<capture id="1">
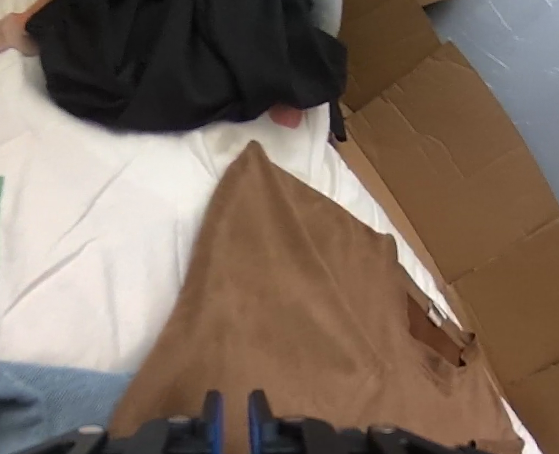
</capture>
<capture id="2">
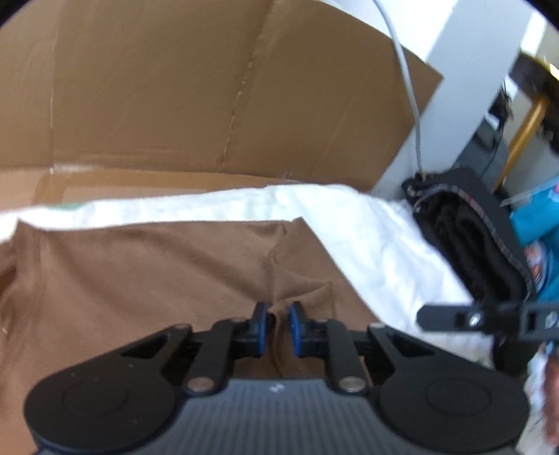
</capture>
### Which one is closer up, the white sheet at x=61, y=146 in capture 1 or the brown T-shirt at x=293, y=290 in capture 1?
The white sheet

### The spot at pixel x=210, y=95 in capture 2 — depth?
220 millimeters

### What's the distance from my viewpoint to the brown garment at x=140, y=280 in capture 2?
145 millimeters

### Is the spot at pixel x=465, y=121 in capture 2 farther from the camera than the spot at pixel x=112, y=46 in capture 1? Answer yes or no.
Yes

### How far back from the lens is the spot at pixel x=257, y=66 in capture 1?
284 millimeters

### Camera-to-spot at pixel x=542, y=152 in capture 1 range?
511 millimeters

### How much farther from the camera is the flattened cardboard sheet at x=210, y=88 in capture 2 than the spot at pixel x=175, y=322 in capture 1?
31 millimeters

